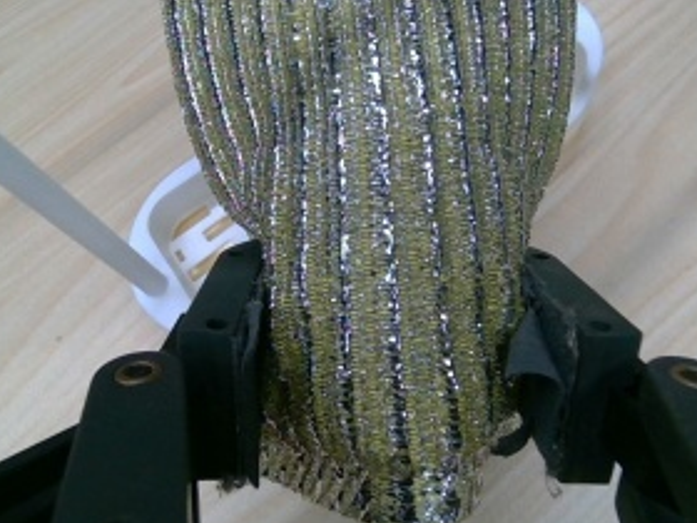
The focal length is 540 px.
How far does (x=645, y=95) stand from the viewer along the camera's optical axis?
191mm

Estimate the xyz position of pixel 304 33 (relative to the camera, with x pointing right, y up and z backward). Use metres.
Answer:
(-0.006, 0.033, -0.077)

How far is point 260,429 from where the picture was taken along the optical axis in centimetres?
8.3

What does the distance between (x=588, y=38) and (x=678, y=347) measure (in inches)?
3.83

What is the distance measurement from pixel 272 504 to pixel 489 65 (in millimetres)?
130

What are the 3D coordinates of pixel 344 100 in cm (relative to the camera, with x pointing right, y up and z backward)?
(-0.1, 2.3, -7.6)

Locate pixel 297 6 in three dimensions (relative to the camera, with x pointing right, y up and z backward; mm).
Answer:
(-7, 36, -76)

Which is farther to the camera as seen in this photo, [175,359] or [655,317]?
[655,317]

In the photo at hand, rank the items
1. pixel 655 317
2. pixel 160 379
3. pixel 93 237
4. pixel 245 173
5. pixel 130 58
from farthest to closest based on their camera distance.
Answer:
pixel 130 58 → pixel 655 317 → pixel 93 237 → pixel 245 173 → pixel 160 379

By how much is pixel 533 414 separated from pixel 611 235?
0.359ft

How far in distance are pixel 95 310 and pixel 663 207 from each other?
193 millimetres

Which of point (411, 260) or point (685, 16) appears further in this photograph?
point (685, 16)

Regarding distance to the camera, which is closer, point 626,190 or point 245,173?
point 245,173

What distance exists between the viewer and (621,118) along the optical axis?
18.8 centimetres

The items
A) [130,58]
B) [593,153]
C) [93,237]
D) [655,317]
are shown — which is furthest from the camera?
[130,58]

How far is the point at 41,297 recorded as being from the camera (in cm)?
19.1

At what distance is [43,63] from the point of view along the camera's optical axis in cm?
24.1

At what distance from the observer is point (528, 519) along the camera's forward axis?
14.5cm

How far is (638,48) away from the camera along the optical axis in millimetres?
199

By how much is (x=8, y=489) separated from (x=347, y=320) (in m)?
0.05

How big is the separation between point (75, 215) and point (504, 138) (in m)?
0.09

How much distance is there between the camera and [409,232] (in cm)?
7.7

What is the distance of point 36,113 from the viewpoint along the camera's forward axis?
0.23 metres
